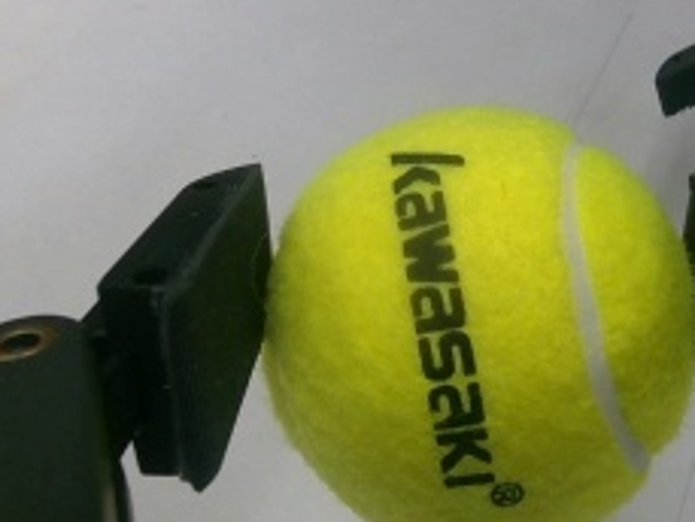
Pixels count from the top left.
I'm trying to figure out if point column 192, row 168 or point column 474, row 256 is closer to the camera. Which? point column 474, row 256
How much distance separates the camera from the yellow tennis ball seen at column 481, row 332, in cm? 6.4 cm
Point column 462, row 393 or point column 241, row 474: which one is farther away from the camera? point column 241, row 474
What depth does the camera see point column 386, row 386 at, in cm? 6.8 cm
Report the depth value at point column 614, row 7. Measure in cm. 35.2 cm
